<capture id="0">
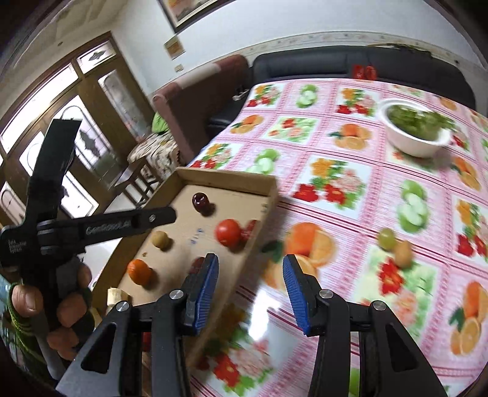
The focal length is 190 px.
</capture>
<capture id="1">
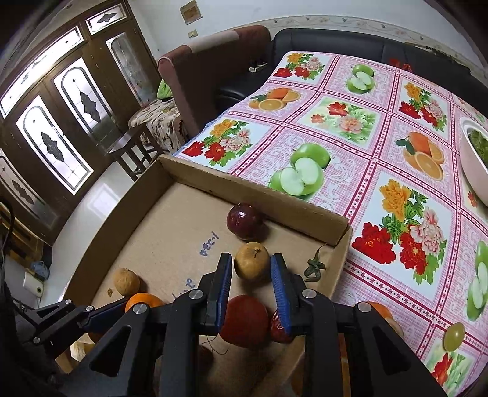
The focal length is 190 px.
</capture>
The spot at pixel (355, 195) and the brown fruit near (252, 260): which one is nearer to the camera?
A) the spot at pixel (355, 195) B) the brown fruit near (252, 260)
B) the brown fruit near (252, 260)
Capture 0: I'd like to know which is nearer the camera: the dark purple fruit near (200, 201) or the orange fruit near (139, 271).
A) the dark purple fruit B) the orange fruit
B) the orange fruit
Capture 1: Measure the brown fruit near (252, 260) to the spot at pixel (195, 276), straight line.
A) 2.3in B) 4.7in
A) 2.3in
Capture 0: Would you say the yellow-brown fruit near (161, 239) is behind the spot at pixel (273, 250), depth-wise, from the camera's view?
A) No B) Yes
B) Yes
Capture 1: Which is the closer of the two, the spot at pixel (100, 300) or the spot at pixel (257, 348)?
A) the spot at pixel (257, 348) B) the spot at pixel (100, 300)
A) the spot at pixel (257, 348)
